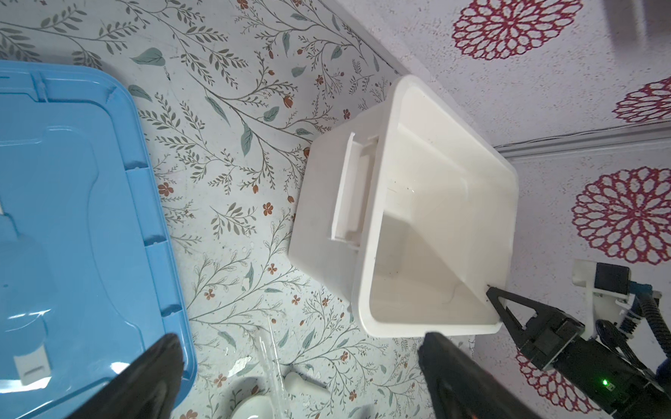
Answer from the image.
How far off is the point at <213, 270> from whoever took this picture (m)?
About 0.299 metres.
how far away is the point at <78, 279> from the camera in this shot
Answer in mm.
About 212 millimetres.
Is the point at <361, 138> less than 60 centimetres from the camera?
Yes.
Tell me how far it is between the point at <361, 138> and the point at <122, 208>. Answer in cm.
About 25.0 centimetres.
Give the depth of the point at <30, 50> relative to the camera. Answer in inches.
About 7.5 inches.
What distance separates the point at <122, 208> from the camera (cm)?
About 23.3 centimetres.
